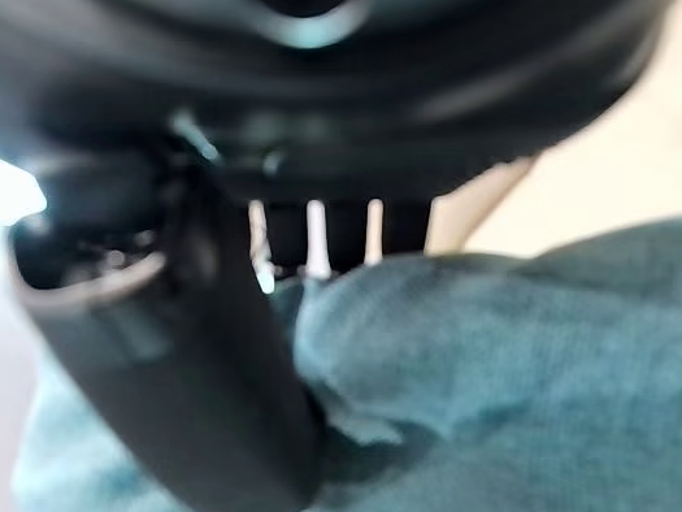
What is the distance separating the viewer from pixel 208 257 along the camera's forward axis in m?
0.061

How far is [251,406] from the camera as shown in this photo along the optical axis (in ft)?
0.231

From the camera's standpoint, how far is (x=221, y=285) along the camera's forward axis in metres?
0.063

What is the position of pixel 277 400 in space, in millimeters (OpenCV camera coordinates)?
(-12, 28, 74)

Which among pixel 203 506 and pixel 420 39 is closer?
pixel 420 39

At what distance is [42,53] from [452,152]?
0.180ft

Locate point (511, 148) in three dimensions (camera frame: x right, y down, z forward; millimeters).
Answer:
(27, -17, 64)

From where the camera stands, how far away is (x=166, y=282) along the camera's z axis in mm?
57

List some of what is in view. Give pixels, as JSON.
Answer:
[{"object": "bunched teal fabric", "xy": [472, 402]}]

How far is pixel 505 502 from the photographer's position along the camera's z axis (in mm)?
70

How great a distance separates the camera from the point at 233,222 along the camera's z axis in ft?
0.223

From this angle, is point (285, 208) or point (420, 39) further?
point (285, 208)

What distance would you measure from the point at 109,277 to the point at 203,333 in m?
0.016

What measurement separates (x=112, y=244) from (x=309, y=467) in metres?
0.060

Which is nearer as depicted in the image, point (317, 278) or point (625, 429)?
point (625, 429)

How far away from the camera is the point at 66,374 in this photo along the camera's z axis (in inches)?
2.43

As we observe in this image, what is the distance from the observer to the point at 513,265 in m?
0.085

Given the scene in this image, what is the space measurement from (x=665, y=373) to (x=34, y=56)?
0.104 meters
